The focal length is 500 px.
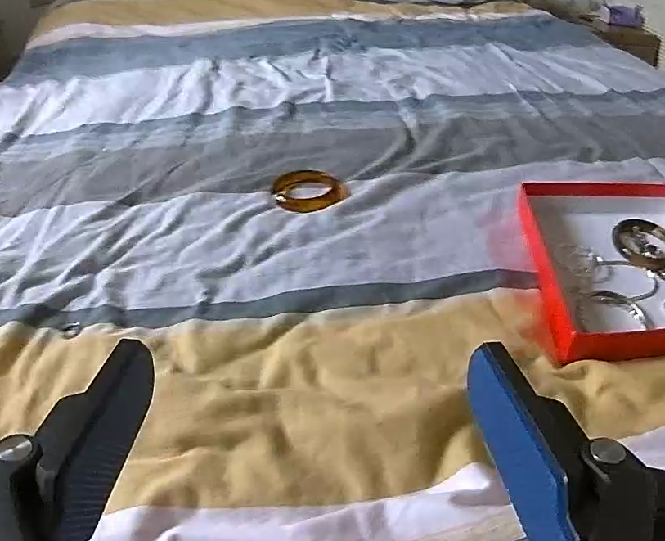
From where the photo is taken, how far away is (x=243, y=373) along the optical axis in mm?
367

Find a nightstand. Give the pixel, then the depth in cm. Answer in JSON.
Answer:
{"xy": [622, 33], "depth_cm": 161.0}

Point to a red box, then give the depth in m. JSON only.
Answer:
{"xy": [545, 262], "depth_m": 0.410}

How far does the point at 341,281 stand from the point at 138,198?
11.24 inches

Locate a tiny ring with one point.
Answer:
(70,331)

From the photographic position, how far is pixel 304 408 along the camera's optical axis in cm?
33.1

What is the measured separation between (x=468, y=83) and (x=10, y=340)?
812 millimetres

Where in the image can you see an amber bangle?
(309, 191)

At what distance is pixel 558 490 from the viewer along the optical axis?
0.227 ft

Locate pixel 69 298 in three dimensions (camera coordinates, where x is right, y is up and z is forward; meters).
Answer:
(-0.244, -0.031, 0.426)

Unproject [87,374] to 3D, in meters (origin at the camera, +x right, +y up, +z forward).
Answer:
(-0.191, -0.087, 0.361)

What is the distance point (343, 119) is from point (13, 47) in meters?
1.968

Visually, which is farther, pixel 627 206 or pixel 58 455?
pixel 627 206

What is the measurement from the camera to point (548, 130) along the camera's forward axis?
26.24 inches

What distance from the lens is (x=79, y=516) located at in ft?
0.226

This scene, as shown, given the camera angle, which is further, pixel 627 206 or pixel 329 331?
pixel 627 206

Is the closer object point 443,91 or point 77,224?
point 77,224

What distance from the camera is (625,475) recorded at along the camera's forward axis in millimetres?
69

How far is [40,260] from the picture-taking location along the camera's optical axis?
464 millimetres

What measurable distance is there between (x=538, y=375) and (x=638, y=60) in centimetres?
102.1

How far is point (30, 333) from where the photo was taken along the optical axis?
15.43 inches
